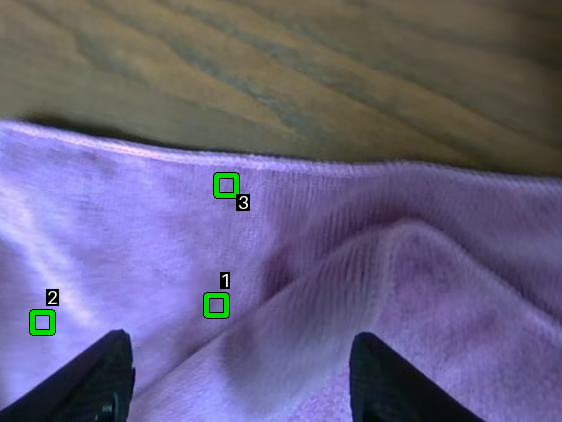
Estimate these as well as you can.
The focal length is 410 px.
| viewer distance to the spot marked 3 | 16.1 cm |
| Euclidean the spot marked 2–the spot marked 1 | 7.9 cm |
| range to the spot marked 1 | 16.2 cm |
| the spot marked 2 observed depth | 16.7 cm |
